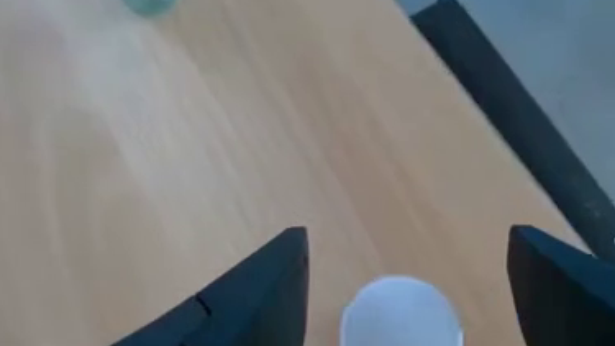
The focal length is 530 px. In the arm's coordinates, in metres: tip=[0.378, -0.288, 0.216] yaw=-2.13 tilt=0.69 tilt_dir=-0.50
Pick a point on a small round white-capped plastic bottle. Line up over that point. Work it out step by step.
Small round white-capped plastic bottle: at (399, 336)
Spot straight below the gripper: (410, 283)
Error right in the image ≈ -0.003 m
Error up in the image ≈ -0.017 m
Image right, in the arm's axes = (cos(yaw), sin(yaw)) = (cos(-2.13), sin(-2.13)) = (-0.531, -0.848)
Image up, in the arm's axes = (-sin(yaw), cos(yaw)) = (0.848, -0.531)
Move = error right * image right + error up * image up = -0.003 * (-0.531, -0.848) + (-0.017) * (0.848, -0.531) = (-0.013, 0.012) m
Target = tip + move = (0.378, -0.288) + (-0.013, 0.012) = (0.365, -0.276) m
Distance to move = sqrt((-0.013)^2 + 0.012^2) = 0.018 m
Lined up already (within 0.02 m)? 0.018 < 0.02, so yes
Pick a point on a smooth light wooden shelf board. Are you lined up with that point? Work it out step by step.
Smooth light wooden shelf board: at (28, 173)
Spot straight below the gripper: (410, 283)
Error right in the image ≈ -0.137 m
Error up in the image ≈ 0.039 m
Image right, in the arm's axes = (cos(yaw), sin(yaw)) = (cos(-2.13), sin(-2.13)) = (-0.531, -0.848)
Image up, in the arm's axes = (-sin(yaw), cos(yaw)) = (0.848, -0.531)
Move = error right * image right + error up * image up = -0.137 * (-0.531, -0.848) + 0.039 * (0.848, -0.531) = (0.106, 0.095) m
Target = tip + move = (0.378, -0.288) + (0.106, 0.095) = (0.484, -0.193) m
Distance to move = sqrt(0.106^2 + 0.095^2) = 0.142 m
Lined up (within 0.02 m)? 0.142 >= 0.02, so no
